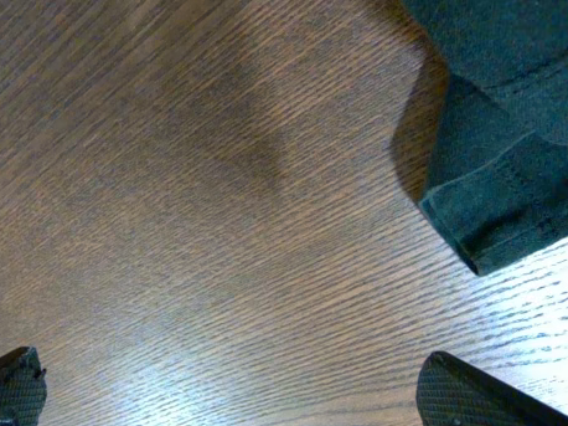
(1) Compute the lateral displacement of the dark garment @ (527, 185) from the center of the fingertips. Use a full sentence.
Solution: To line the gripper up with the dark garment @ (527, 185), it needs to move 0.092 metres right.
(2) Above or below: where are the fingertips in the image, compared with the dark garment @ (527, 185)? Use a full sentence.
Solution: The fingertips appear below the dark garment @ (527, 185) in the image.
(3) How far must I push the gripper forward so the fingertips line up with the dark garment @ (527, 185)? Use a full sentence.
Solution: The forward distance from the fingertips along the gripper's pointing direction to the dark garment @ (527, 185) is 0.046 metres.
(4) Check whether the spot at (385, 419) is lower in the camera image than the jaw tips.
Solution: Yes.
